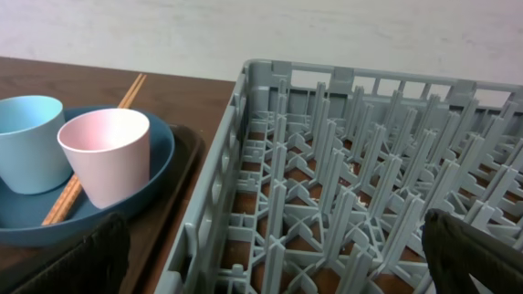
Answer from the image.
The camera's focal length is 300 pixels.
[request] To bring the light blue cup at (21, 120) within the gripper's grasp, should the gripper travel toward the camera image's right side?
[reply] no
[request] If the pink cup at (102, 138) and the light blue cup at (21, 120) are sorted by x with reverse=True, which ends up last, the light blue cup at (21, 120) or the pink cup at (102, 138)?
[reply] the light blue cup
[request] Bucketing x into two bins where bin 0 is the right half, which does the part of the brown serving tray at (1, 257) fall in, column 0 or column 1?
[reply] column 1
